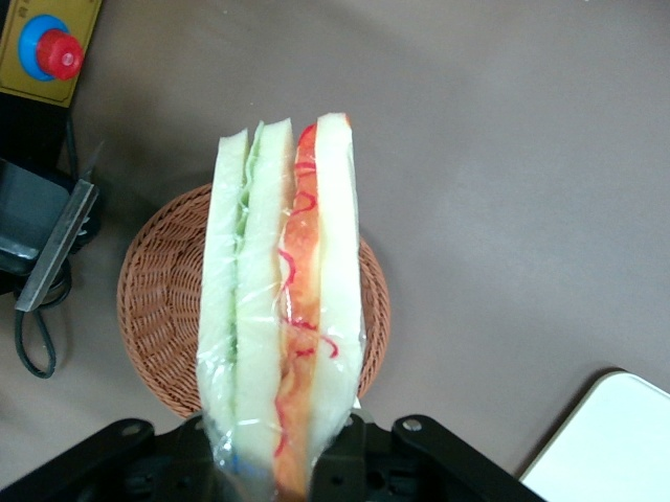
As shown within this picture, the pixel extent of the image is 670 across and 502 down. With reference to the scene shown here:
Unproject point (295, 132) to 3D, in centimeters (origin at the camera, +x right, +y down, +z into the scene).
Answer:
(-4.6, -13.5, 44.0)

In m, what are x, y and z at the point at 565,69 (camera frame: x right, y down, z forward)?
(0.236, -0.194, 0.418)

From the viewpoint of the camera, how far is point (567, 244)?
1.485ft

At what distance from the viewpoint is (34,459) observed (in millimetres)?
544

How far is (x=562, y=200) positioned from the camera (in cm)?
44.4

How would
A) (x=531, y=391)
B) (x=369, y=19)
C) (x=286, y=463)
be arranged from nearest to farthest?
(x=286, y=463) < (x=369, y=19) < (x=531, y=391)

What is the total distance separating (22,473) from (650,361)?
81.6 centimetres

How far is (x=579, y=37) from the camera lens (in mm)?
412

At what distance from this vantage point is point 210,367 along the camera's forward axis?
106mm

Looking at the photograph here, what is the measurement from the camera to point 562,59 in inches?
16.38

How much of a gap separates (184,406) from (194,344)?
70 millimetres

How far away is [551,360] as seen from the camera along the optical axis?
48.1 cm

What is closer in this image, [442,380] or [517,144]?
[517,144]

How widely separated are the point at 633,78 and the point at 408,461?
48.5 cm

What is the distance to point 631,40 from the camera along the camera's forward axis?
41.0cm

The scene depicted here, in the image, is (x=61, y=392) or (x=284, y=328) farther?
(x=61, y=392)

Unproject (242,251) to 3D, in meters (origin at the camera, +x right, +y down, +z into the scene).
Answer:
(-0.027, -0.001, 0.116)

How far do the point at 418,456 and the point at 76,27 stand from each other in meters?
0.485

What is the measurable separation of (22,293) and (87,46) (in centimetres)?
26.2

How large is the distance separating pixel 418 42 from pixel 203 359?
0.417m

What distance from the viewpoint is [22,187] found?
392 millimetres

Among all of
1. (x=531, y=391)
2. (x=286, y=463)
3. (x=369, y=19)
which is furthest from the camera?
(x=531, y=391)

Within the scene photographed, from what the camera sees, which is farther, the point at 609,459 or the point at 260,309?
the point at 609,459
